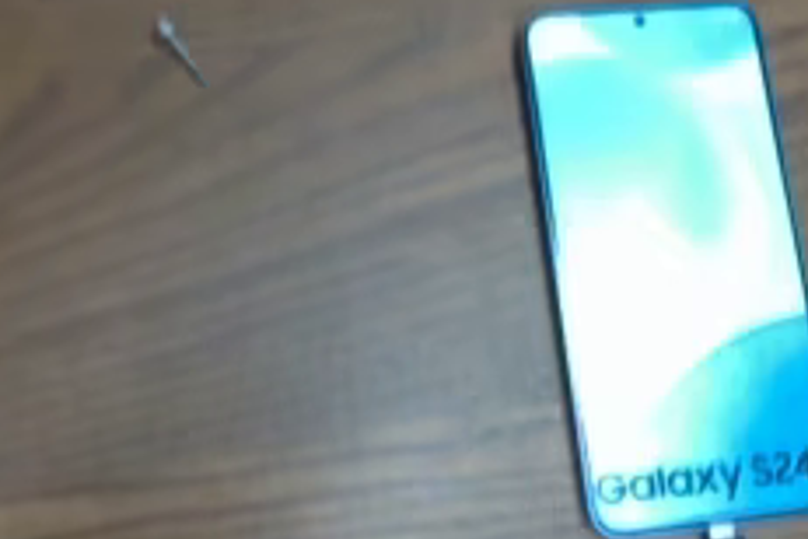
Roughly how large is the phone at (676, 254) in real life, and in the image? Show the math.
Real size ≈ 15.6 cm
Edges: (639, 8), (718, 524)
Size in the image = √((718 - 639)² + (524 - 8)²) = 522 px
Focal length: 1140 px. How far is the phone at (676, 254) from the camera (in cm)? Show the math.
Distance = focal length × real size / size in the image = 1140 × 15.6 / 522 = 34.1 cm
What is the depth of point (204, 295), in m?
0.325
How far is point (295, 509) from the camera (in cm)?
31.5
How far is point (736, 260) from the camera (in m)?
0.334
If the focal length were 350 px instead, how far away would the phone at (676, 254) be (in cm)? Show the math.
Distance = focal length × real size / size in the image = 350 × 15.6 / 522 = 10.5 cm
